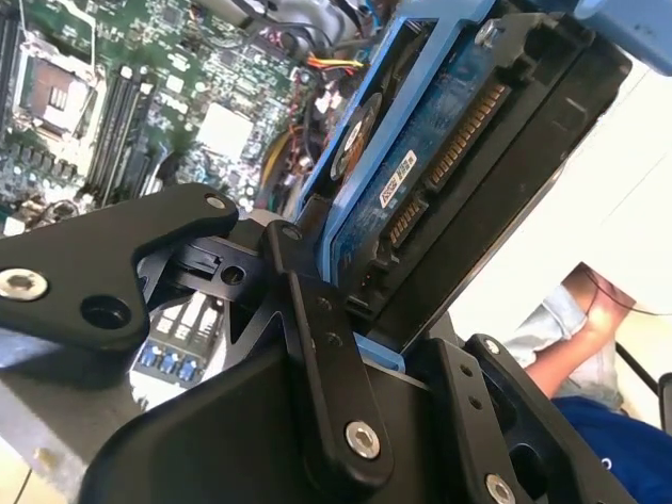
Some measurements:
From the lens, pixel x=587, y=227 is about 0.518 m away.
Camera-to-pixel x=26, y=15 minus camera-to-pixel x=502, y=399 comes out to 0.272 m.
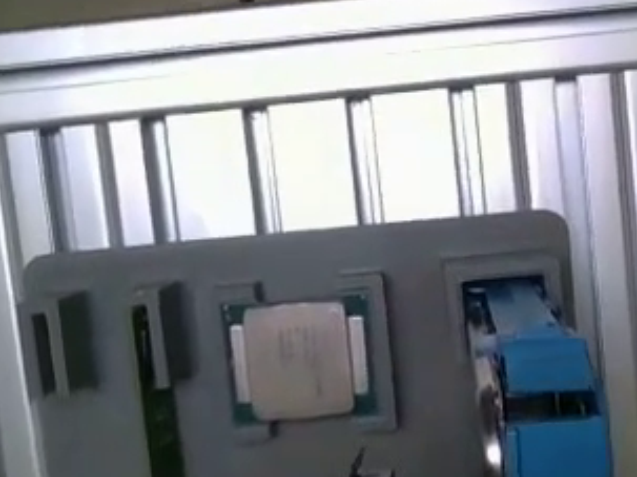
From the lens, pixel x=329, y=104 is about 0.319 m away.
